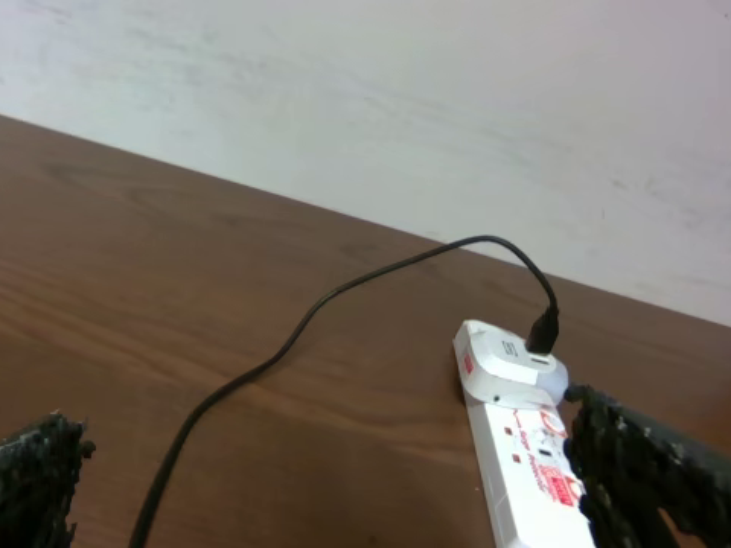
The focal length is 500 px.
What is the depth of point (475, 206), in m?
0.595
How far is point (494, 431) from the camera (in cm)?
31.9
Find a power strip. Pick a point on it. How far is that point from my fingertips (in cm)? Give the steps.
Where the fingertips would meet: pixel (309, 453), depth ≈ 9.5 cm
Power strip: pixel (533, 487), depth ≈ 28.7 cm
Ahead = object depth - fingertip depth = 28.7 - 9.5 = 19.2 cm
Right of the fingertips ≈ 13.0 cm
Down from the fingertips ≈ 9.1 cm
Total distance = √(ahead² + right² + down²) = √(19.2² + 13.0² + 9.1²) = 24.9 cm
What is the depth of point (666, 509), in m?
0.070
